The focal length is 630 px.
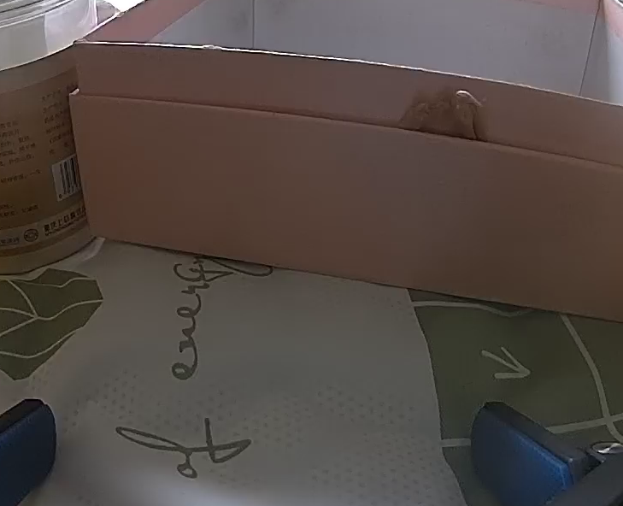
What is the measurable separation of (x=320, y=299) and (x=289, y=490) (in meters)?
0.062

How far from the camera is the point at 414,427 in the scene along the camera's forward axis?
0.151m

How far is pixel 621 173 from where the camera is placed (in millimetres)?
153

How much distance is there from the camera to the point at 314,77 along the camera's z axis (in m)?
0.157

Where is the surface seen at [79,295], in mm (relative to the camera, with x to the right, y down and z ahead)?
(-69, 13, 180)

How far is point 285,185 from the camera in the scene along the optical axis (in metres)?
0.174

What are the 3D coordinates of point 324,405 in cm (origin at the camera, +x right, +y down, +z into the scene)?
(0.3, 3.8, 15.5)

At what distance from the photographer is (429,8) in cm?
31.4

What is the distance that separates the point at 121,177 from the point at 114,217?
0.015m

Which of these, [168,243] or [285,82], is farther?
[168,243]

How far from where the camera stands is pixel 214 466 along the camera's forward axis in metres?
0.139

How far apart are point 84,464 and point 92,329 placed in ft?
0.147

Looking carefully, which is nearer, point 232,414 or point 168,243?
point 232,414

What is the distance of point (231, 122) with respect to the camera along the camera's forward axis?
16.7 cm

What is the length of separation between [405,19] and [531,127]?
190 millimetres

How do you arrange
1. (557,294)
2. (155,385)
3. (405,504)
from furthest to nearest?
(557,294)
(155,385)
(405,504)

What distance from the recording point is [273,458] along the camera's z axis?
14.2 centimetres

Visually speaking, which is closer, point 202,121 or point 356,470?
point 356,470

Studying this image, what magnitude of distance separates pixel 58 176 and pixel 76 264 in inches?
1.12

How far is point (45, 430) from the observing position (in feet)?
0.411

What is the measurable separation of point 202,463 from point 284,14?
0.837 feet

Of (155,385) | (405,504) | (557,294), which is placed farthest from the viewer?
(557,294)

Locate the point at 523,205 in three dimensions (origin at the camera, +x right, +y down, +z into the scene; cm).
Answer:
(5.7, -1.3, 16.5)
